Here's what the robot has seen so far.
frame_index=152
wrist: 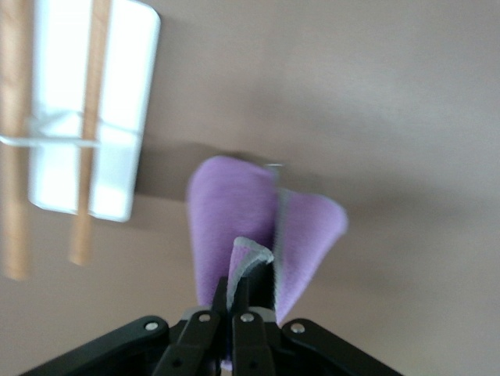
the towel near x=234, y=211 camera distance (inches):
8.7
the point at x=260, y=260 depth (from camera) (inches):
5.9
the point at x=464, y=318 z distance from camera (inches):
21.5
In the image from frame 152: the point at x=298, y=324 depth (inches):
4.4
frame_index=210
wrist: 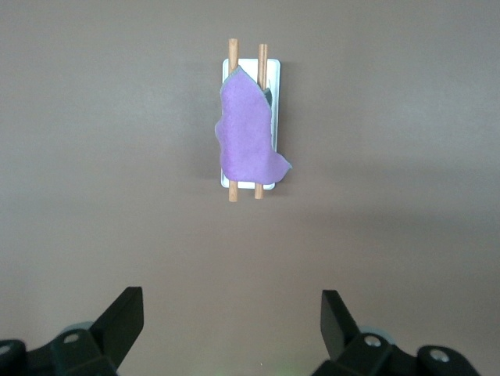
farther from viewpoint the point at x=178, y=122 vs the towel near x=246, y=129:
point at x=178, y=122
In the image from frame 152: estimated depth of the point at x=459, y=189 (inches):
17.3
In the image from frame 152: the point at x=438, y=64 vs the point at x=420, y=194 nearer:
point at x=438, y=64
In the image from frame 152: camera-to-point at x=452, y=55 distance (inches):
14.3
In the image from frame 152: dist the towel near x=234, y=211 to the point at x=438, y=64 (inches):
12.9
